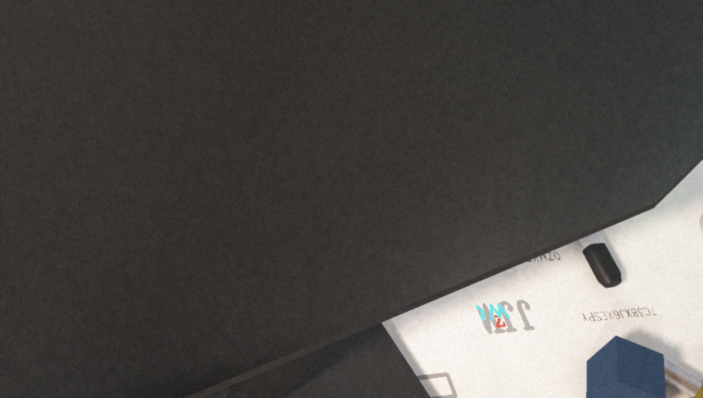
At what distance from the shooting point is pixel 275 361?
1.462ft

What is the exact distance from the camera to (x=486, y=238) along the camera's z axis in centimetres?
47.1

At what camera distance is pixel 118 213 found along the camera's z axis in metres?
0.260

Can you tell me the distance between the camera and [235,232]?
310 mm

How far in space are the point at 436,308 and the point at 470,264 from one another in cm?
14.7

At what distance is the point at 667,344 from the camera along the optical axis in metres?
0.697

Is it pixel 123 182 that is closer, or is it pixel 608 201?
pixel 123 182

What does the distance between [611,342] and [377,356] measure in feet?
0.521

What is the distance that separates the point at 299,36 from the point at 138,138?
0.149 feet

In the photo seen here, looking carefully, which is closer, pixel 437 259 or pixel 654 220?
pixel 437 259

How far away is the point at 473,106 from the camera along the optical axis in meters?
0.333

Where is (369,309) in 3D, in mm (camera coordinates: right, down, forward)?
(8, 51, 460)

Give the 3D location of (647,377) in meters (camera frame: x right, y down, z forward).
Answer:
(0.184, 0.111, 0.620)

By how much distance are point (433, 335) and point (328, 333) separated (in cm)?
18.0

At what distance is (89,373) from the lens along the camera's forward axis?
0.337 meters

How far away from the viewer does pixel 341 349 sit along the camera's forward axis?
577 millimetres

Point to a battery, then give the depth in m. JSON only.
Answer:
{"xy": [682, 380], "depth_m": 0.664}
